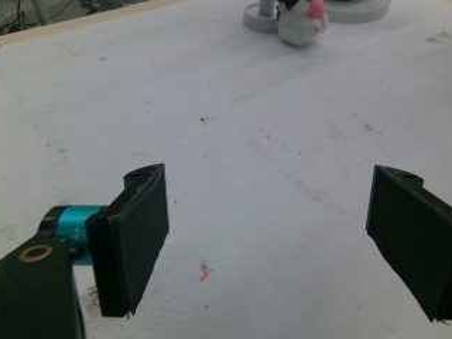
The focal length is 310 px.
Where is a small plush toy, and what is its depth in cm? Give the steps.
Pixel: (301, 17)
Endpoints: (278, 22), (326, 22)
Size in the image = 326 − 278 = 48 px
True size ≈ 5.4 cm
Distance = focal length × true size / size in the image = 310 × 5.4 / 48 = 34.9 cm
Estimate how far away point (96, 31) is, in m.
0.375
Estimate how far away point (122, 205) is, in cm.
7.6
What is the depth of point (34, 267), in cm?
6.0
